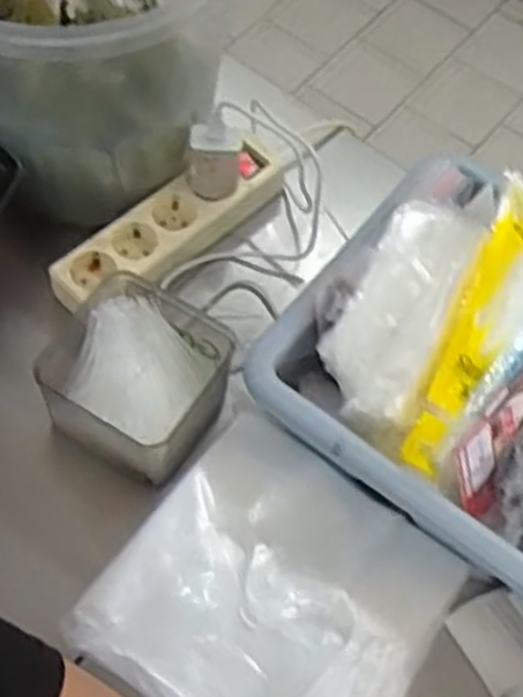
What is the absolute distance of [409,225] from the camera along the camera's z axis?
0.619 m

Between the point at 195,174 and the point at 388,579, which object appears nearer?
the point at 388,579

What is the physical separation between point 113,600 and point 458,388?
27.8cm

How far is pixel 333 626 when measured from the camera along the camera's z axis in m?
0.594

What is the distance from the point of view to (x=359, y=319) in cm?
60.0

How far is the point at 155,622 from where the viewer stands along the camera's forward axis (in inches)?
22.46

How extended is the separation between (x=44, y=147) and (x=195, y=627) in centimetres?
37.6

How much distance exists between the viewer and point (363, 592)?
60.7 centimetres

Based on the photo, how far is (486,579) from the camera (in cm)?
59.5

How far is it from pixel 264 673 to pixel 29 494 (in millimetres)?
234

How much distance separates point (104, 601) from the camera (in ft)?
1.864

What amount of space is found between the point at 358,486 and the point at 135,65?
14.43 inches

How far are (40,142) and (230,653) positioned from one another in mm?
406

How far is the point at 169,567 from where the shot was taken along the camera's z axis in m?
0.583

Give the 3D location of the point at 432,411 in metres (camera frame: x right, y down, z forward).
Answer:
(0.113, 0.043, 0.576)

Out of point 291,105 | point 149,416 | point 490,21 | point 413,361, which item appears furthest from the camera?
point 490,21

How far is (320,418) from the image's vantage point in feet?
1.917

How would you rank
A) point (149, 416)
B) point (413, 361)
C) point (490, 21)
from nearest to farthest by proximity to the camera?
1. point (413, 361)
2. point (149, 416)
3. point (490, 21)

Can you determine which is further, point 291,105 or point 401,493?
point 291,105

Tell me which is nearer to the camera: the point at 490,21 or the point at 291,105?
the point at 291,105

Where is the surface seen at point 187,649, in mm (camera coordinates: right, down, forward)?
(-51, 207, 571)

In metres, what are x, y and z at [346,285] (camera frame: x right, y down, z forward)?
(0.059, -0.042, 0.608)

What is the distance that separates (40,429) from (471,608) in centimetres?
35.8
